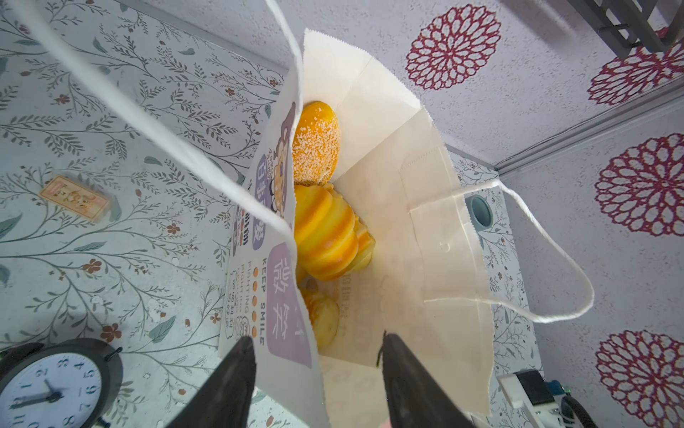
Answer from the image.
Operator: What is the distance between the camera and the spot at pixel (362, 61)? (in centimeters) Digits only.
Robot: 18.0
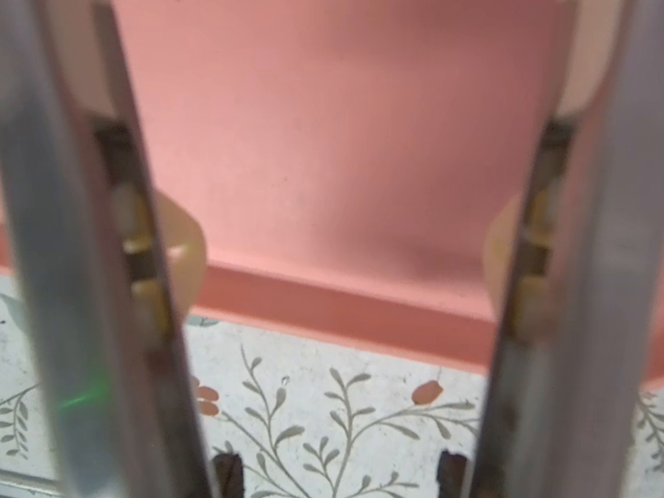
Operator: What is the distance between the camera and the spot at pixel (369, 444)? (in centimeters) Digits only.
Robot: 16.7
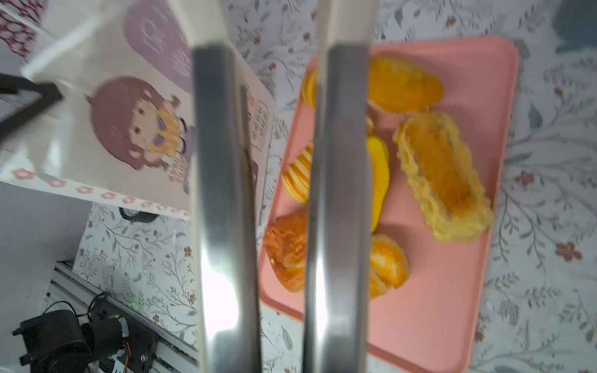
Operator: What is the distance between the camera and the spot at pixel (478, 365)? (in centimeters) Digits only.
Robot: 26.8
